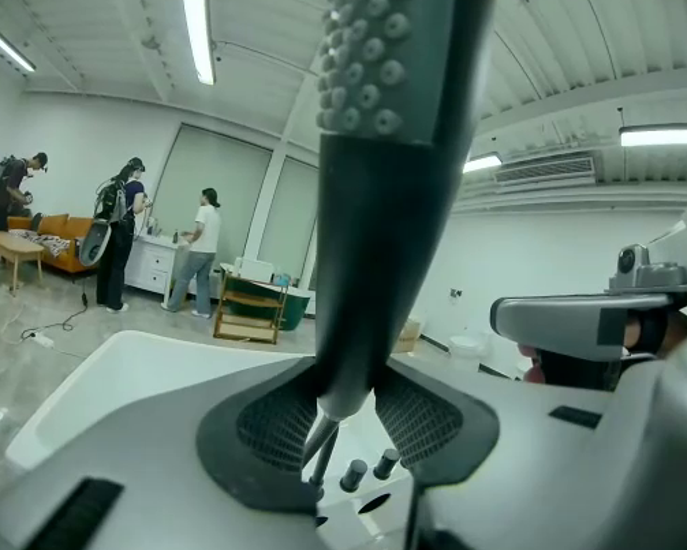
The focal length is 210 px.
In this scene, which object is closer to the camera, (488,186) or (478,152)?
(478,152)

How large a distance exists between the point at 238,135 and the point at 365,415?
365.9 cm

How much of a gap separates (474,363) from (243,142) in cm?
468.8

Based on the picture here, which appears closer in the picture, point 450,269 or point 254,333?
point 254,333

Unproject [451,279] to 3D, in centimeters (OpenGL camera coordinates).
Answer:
(194.8, -9.0, -351.1)

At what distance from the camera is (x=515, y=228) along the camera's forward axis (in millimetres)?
2600

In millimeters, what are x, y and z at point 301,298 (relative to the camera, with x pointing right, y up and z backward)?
(-544, -303, -2631)

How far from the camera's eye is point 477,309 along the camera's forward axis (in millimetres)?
3013

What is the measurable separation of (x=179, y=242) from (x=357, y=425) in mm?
2901

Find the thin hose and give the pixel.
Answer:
(313, 442)

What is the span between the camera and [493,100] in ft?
4.177

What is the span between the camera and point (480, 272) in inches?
120.79

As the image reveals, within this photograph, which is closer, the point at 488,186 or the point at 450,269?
the point at 488,186

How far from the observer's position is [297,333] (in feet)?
8.735

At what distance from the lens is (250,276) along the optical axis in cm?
199.9

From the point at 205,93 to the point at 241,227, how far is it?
198.2 cm

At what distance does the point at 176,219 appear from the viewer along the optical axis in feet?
7.796

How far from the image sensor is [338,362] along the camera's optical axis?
79 millimetres
